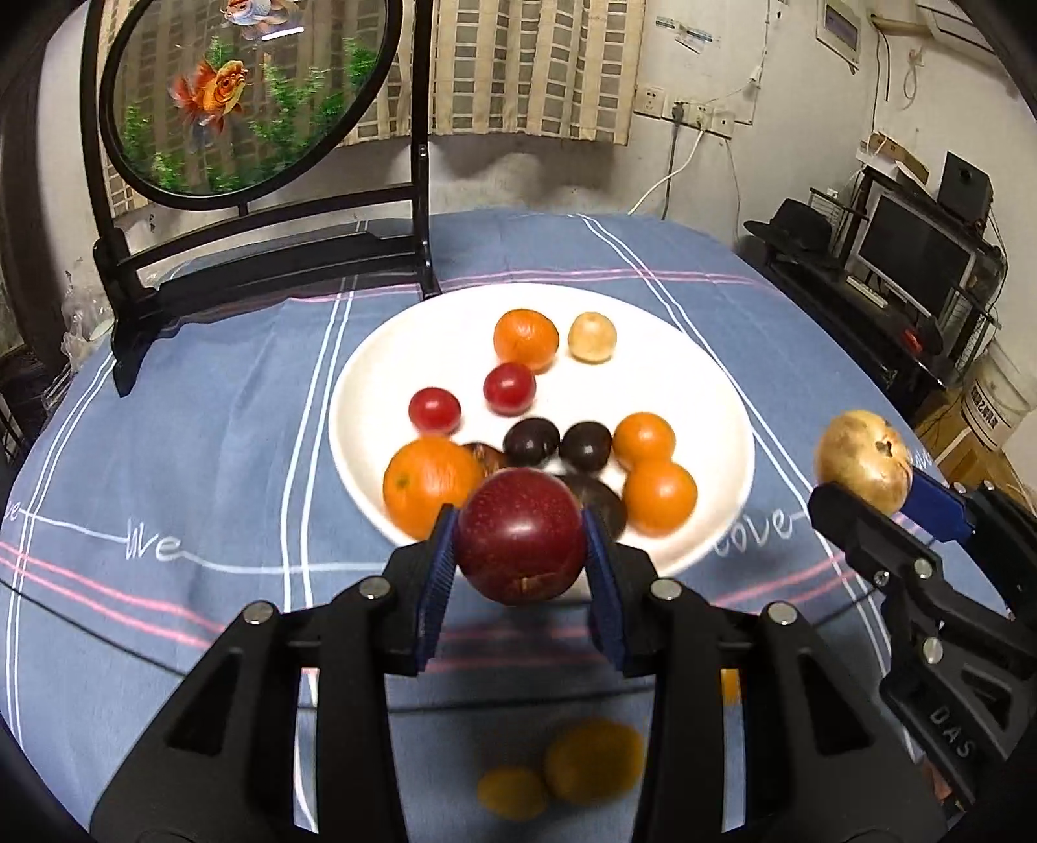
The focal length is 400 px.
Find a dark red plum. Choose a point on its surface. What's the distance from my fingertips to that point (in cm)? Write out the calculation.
Where the fingertips would meet: pixel (517, 515), depth ≈ 13.1 cm
Dark red plum: pixel (517, 543), depth ≈ 9.3 cm
Forward = object depth - fingertip depth = 9.3 - 13.1 = -3.8 cm
Right of the fingertips ≈ 0.0 cm
Down from the fingertips ≈ -0.3 cm
Straight-line distance = √(forward² + right² + down²) = √((-3.8)² + 0.0² + (-0.3)²) = 3.8 cm
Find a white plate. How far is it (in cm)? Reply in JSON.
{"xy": [726, 403], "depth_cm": 23.8}
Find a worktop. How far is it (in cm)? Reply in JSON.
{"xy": [195, 415], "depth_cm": 22.8}
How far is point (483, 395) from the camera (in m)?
0.260
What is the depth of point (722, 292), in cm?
38.0
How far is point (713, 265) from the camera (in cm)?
42.9
